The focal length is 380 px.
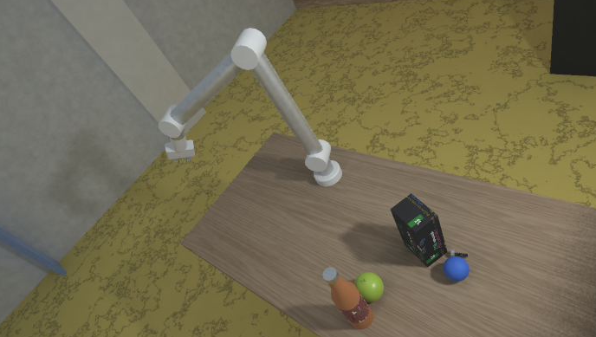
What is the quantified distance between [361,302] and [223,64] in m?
0.676

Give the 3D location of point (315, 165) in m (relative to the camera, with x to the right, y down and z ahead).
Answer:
(0.056, -0.008, 1.209)

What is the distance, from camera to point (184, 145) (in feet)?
4.264

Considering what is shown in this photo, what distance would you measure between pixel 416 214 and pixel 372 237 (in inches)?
8.93

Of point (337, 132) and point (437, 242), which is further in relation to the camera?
point (337, 132)

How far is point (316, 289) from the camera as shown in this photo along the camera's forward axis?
1036 mm

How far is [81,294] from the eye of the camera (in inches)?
98.70

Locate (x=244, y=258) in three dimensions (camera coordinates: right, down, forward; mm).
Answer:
(-169, 284, 1210)

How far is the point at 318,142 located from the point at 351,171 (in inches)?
6.77

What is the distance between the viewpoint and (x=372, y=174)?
4.026 ft

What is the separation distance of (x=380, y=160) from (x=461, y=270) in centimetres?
47.2

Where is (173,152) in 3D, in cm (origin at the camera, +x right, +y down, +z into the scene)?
(-42.8, -5.4, 132.3)

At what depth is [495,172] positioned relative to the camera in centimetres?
187.7

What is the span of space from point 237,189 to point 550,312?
1017 millimetres

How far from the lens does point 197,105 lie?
1103 mm

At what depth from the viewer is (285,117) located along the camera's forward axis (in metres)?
1.091

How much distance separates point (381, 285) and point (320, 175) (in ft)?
1.463

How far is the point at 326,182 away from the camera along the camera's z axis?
1.250 metres

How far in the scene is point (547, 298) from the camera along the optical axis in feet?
2.651
